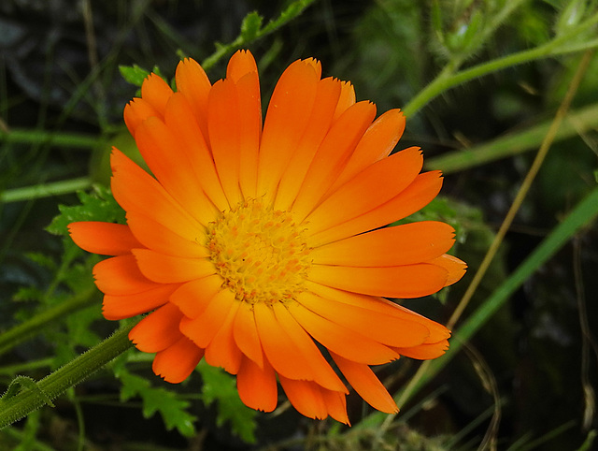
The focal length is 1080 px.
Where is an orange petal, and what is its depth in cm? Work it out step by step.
Location: (285, 123)
Edge pixels: (262, 195), (305, 61)
Size in pixels = sqrt((305 - 262)^2 + (195 - 61)^2) = 141 px
Physical size ≈ 1.9 cm
Depth = focal length * physical size / size in pixels = 1080 * 1.9 / 141 = 14.6 cm
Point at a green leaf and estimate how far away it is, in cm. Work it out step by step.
Location: (227, 402)
Edge pixels: (202, 362), (254, 442)
Size in pixels = sqrt((254 - 202)^2 + (442 - 362)^2) = 95 px
Physical size ≈ 1.5 cm
Depth = focal length * physical size / size in pixels = 1080 * 1.5 / 95 = 17.1 cm
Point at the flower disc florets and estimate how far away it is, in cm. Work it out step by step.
Location: (259, 253)
Edge pixels: (221, 214), (298, 293)
Size in pixels = sqrt((298 - 221)^2 + (293 - 214)^2) = 110 px
Physical size ≈ 1.6 cm
Depth = focal length * physical size / size in pixels = 1080 * 1.6 / 110 = 15.7 cm
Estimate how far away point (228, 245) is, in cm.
15.2
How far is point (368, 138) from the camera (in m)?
0.147
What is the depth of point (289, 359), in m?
0.133
